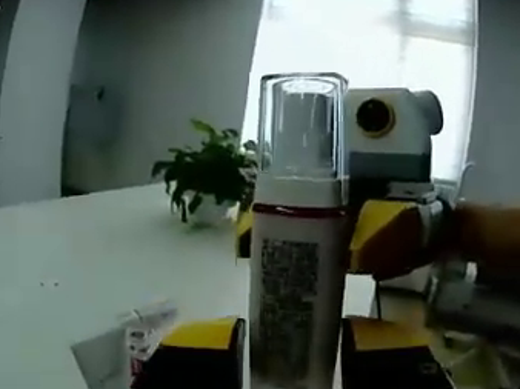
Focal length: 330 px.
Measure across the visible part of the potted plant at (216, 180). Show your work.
Physical size ~ 29.0 cm
Endpoints: (178, 147), (242, 202)
Apparent size = sqrt((242 - 178)**2 + (202 - 147)**2) = 84 px
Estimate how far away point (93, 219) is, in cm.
93.7
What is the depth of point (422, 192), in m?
0.18
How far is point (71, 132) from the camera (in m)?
3.18
